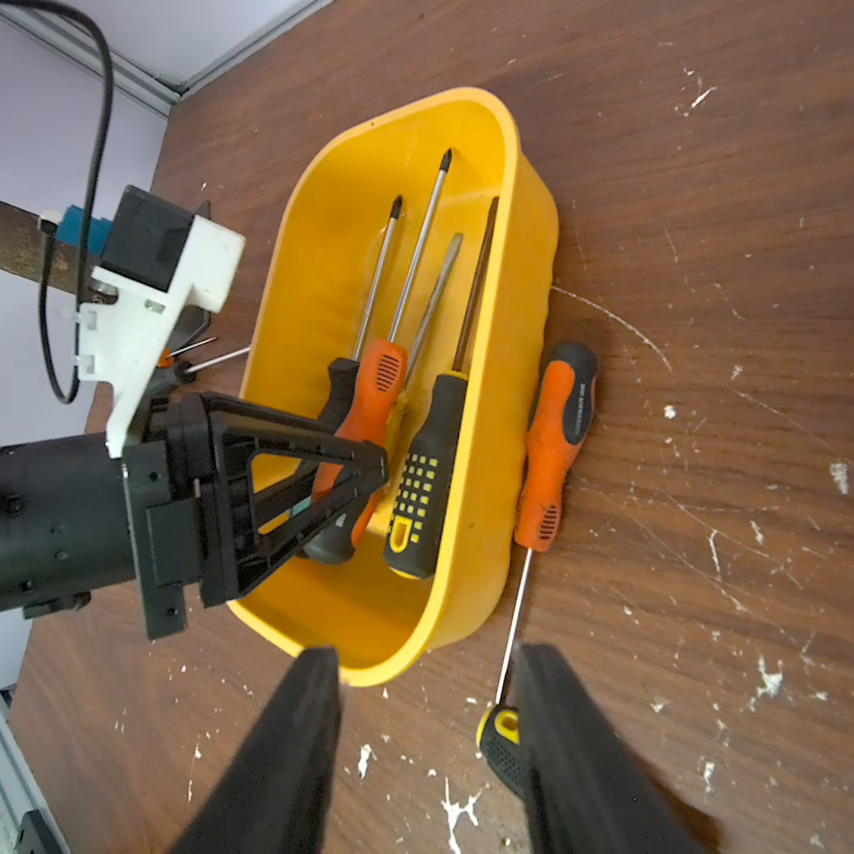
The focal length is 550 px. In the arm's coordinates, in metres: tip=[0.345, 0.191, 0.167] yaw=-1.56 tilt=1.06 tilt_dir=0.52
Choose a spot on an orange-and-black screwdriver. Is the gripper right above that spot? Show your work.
Orange-and-black screwdriver: at (566, 402)
Spot straight below the gripper: (681, 649)
Offset right in the image ≈ -0.022 m
Offset up in the image ≈ 0.087 m
Image right, in the arm's axes = (cos(yaw), sin(yaw)) = (cos(-1.56), sin(-1.56)) = (0.011, -1.000)
Image up, in the arm's axes = (-sin(yaw), cos(yaw)) = (1.000, 0.011)
Move = offset right × image right + offset up × image up = -0.022 × (0.011, -1.000) + 0.087 × (1.000, 0.011) = (0.087, 0.023) m
New position = tip + move = (0.345, 0.191) + (0.087, 0.023) = (0.432, 0.214) m
Distance to move = √(0.087² + 0.023²) = 0.090 m
Lined up (within 0.02 m)? 0.090 ≥ 0.02, so no
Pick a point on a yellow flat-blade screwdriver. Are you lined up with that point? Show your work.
Yellow flat-blade screwdriver: at (418, 515)
Spot straight below the gripper: (681, 649)
Offset right in the image ≈ -0.097 m
Offset up in the image ≈ 0.050 m
Image right, in the arm's axes = (cos(yaw), sin(yaw)) = (cos(-1.56), sin(-1.56)) = (0.011, -1.000)
Image up, in the arm's axes = (-sin(yaw), cos(yaw)) = (1.000, 0.011)
Move = offset right × image right + offset up × image up = -0.097 × (0.011, -1.000) + 0.050 × (1.000, 0.011) = (0.049, 0.098) m
New position = tip + move = (0.345, 0.191) + (0.049, 0.098) = (0.394, 0.289) m
Distance to move = √(0.049² + 0.098²) = 0.110 m
Lined up (within 0.02 m)? 0.110 ≥ 0.02, so no
